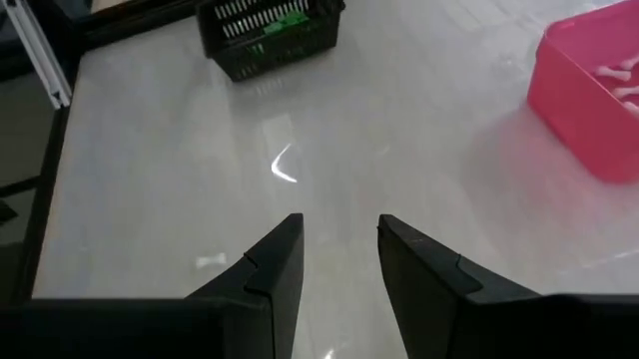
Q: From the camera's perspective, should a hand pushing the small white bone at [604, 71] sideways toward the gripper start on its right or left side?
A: right
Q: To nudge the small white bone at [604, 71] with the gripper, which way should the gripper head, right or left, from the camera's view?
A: right
